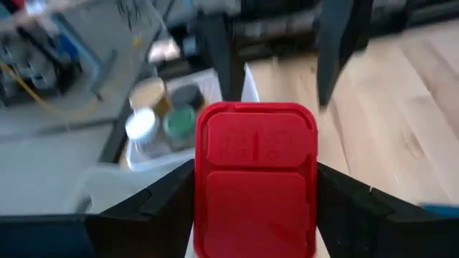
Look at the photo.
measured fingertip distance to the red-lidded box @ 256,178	2.4 cm
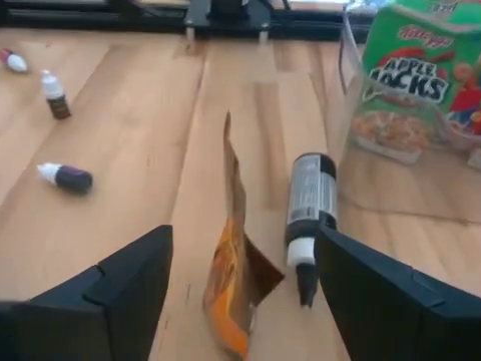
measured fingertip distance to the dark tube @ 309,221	10.7 cm
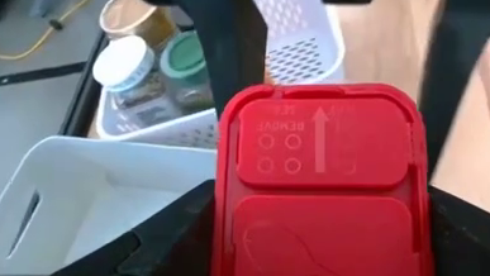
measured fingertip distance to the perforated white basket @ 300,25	30.5 cm
